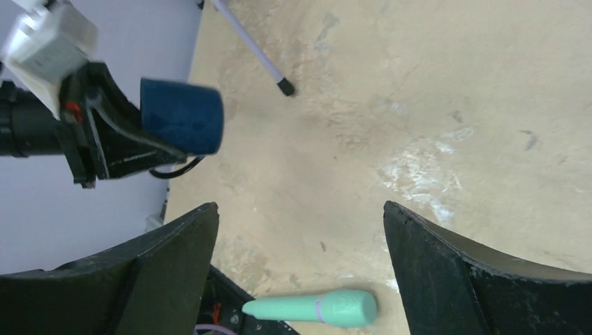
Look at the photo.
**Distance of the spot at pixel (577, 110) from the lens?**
26.5 centimeters

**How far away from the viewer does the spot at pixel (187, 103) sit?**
31.9 centimeters

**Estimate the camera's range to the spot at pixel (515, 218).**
28.9 centimeters

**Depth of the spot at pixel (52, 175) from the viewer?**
57.8 centimeters

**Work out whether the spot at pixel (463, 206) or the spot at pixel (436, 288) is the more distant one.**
the spot at pixel (463, 206)

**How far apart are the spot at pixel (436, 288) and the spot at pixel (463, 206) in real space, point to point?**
26.0 centimeters

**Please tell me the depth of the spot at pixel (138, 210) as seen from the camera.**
72.3 centimeters

